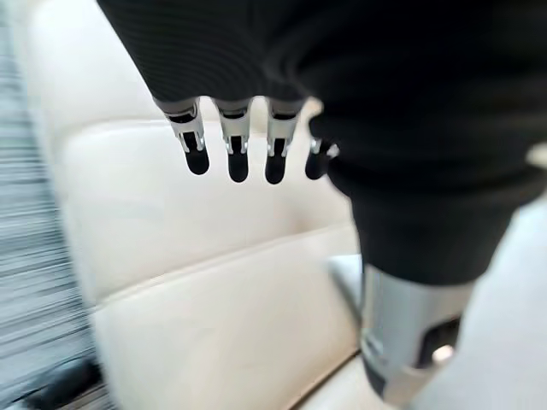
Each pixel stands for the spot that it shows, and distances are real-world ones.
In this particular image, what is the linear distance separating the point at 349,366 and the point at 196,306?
0.26 meters

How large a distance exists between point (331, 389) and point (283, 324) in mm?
121

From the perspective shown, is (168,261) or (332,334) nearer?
(168,261)

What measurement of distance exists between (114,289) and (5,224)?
1.389 ft

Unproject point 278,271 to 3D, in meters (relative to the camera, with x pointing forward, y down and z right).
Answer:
(0.375, 0.072, 0.000)

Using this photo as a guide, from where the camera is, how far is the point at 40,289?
520mm

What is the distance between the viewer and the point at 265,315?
1.124 ft

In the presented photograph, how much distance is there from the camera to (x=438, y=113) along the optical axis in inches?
1.90

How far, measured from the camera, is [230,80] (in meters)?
0.08

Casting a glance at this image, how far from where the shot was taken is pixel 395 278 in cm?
5.9

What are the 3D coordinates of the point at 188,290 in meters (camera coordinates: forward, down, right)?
(0.306, 0.081, -0.103)

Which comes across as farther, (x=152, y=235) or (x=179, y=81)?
(x=152, y=235)

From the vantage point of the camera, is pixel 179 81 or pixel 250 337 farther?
pixel 250 337

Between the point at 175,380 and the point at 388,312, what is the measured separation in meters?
0.29

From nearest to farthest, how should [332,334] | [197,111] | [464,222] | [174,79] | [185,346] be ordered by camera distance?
1. [464,222]
2. [174,79]
3. [197,111]
4. [185,346]
5. [332,334]

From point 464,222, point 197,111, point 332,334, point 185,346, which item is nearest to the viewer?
point 464,222

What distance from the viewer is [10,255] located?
508 millimetres

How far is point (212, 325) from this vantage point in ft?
1.00

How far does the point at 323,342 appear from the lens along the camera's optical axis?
383 millimetres

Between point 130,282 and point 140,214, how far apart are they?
0.257ft

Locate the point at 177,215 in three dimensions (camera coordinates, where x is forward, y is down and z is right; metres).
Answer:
(0.324, -0.006, -0.122)

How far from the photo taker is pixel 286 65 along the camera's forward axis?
63 mm

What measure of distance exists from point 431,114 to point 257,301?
32.4cm
